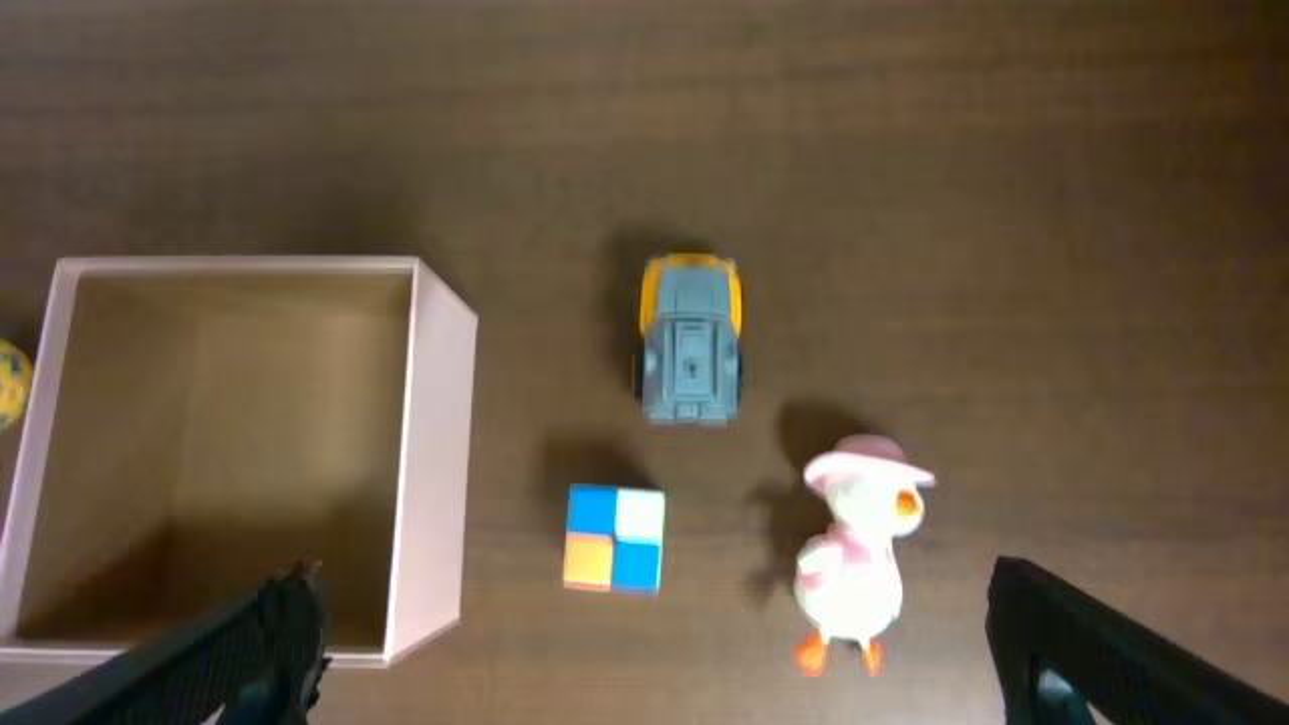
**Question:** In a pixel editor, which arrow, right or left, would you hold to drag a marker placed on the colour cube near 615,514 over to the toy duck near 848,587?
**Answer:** right

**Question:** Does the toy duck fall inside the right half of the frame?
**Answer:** yes

